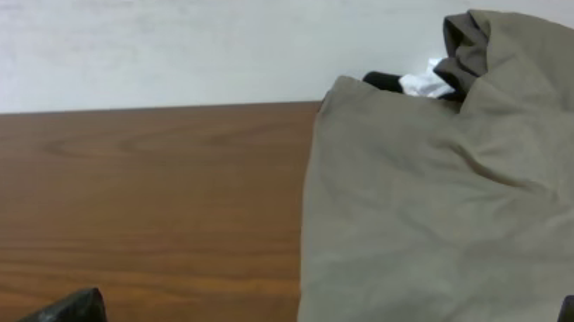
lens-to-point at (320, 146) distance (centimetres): 48
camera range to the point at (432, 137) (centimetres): 43
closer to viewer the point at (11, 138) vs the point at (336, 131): point at (336, 131)
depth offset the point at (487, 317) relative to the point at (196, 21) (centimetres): -33
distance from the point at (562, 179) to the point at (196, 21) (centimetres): 45
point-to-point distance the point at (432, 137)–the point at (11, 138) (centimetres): 51
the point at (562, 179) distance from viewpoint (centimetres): 33
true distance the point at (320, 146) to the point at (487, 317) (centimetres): 26
